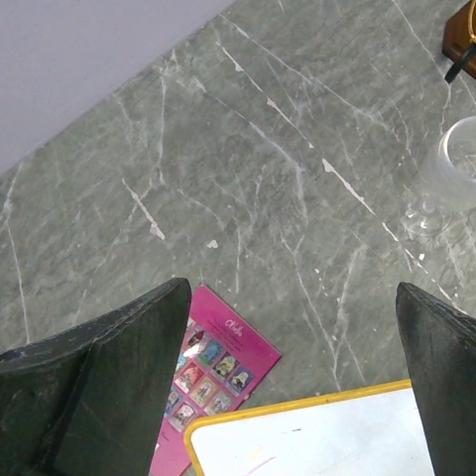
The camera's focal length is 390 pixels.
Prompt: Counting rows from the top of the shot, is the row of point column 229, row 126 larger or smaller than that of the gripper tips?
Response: smaller

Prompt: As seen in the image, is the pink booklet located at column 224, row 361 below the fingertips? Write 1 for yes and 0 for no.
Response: 1

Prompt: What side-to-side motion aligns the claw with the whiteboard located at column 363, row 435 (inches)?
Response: right by 2.3 in

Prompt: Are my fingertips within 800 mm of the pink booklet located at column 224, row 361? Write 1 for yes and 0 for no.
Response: 1

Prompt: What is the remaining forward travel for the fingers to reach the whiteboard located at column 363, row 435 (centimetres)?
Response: about 0.5 cm

